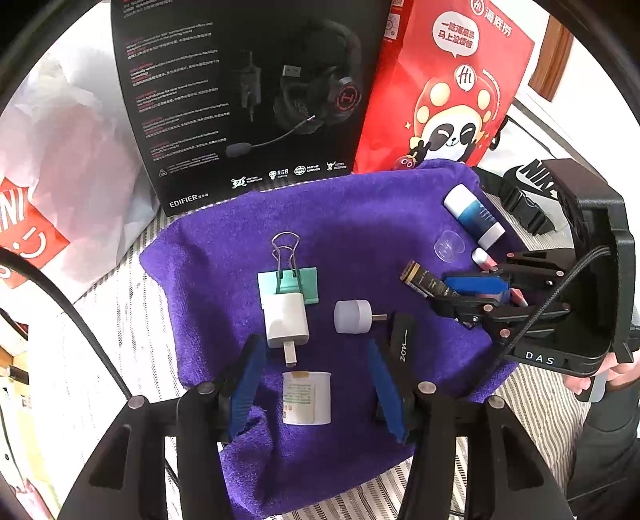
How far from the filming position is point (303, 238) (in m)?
0.205

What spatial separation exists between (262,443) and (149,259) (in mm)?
147

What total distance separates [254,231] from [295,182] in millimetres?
87

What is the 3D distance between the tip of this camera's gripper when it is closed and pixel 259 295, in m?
0.065

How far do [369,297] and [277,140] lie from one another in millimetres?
156

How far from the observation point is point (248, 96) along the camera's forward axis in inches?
5.71

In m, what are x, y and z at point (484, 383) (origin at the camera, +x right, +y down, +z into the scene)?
(0.132, 0.083, 0.145)

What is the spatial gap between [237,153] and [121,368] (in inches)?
8.06

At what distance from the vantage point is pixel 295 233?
20.5cm

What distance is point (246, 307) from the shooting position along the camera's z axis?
0.171 m

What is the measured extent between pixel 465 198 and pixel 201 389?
0.917 ft

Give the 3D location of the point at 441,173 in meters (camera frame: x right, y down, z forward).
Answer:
(0.146, -0.119, 0.238)

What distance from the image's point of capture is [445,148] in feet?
0.784

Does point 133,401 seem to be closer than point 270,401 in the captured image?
Yes

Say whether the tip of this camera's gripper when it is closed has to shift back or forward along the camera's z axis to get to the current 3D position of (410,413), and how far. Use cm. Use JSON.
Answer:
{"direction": "back", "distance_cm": 6.5}

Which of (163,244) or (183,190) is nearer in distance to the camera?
(163,244)

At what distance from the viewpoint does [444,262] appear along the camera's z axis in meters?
0.213

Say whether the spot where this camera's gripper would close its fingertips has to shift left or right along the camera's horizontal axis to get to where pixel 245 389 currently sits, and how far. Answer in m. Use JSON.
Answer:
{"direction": "left", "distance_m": 0.026}

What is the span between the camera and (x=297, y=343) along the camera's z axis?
0.492ft

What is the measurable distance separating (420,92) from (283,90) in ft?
0.425

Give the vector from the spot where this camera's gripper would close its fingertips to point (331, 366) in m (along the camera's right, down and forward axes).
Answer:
(0.011, 0.026, 0.027)

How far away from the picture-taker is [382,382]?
0.300 feet

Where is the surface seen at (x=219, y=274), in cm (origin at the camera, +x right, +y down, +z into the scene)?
(-7.3, -0.2, 17.5)

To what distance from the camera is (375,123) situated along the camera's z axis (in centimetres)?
20.0

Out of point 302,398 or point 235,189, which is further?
point 235,189

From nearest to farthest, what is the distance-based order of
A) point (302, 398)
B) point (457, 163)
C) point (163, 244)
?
point (302, 398) < point (163, 244) < point (457, 163)

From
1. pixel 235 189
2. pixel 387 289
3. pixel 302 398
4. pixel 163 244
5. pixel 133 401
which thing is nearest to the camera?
pixel 133 401
